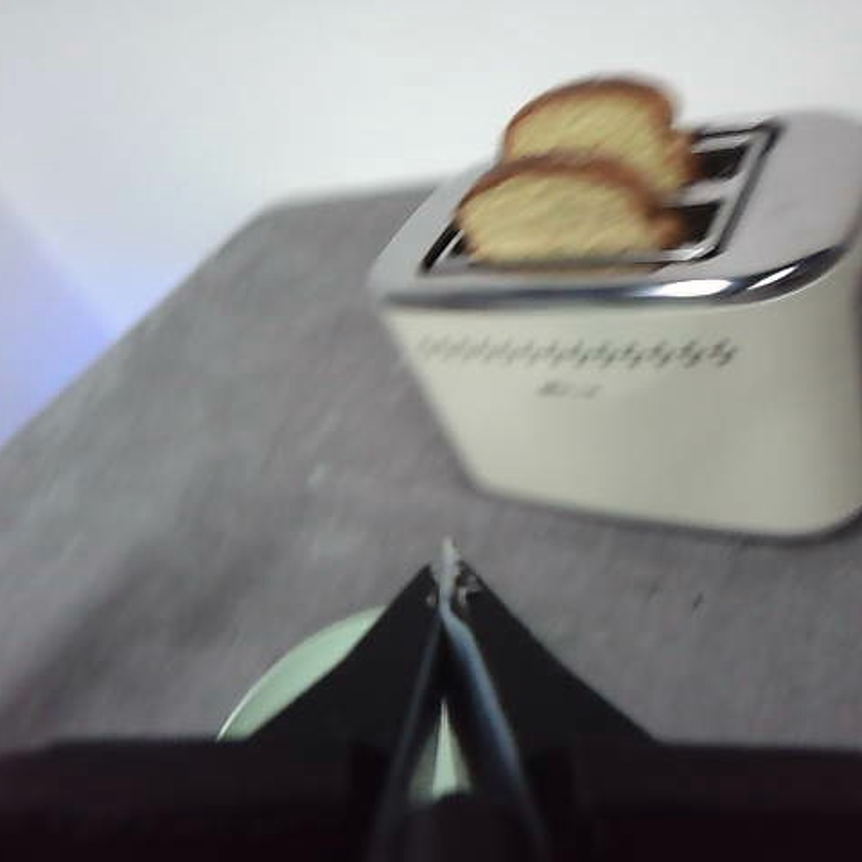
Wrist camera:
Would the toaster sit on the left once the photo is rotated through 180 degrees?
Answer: yes
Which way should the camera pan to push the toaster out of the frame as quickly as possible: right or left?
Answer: left
